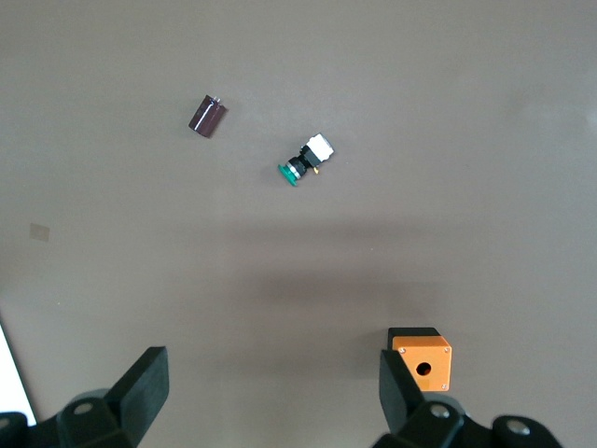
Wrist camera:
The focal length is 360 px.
> Fingertips: closer than 200mm to the green-capped button at (303, 163)?
No.
